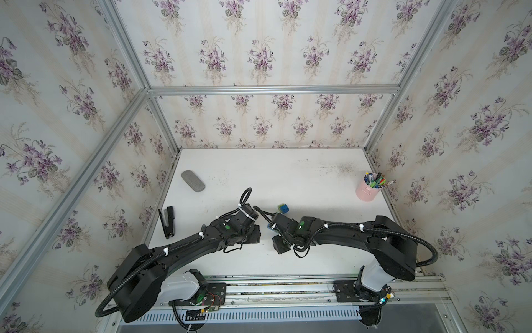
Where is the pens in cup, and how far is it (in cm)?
(371, 179), 96.3 cm
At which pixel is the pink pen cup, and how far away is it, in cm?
(365, 192), 94.5 cm
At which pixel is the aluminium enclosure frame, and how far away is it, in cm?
(50, 228), 50.4 cm
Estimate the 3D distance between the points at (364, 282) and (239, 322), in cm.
43.9
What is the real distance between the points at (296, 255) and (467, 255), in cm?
57.5
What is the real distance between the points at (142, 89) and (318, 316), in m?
1.16
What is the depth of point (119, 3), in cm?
71.9
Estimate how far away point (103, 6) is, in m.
0.69
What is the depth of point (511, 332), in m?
0.56
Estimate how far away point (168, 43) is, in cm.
82.3
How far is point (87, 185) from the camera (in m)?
0.60
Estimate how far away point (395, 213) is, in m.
1.01
